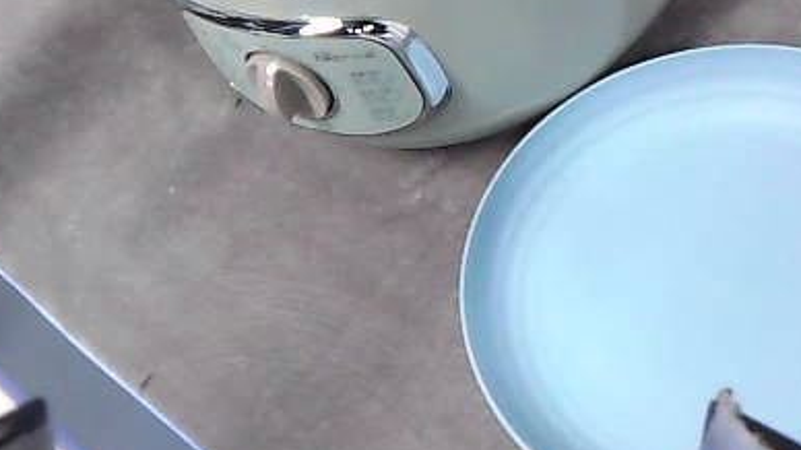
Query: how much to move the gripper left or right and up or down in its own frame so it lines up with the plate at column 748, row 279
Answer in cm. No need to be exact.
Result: Right: 14 cm; down: 7 cm
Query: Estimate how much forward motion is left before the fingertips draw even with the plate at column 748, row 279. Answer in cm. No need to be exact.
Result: 22 cm
